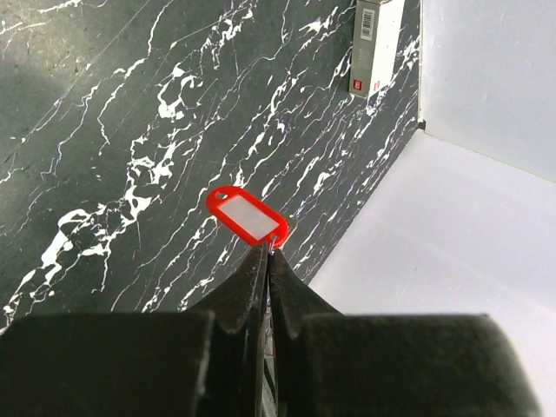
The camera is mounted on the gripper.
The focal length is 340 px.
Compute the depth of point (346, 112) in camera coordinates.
48.5cm.
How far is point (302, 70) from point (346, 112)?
13.8cm.
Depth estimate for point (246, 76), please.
31.2cm.
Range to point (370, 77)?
42.5cm.
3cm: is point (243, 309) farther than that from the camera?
Yes.
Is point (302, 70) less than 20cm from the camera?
No.
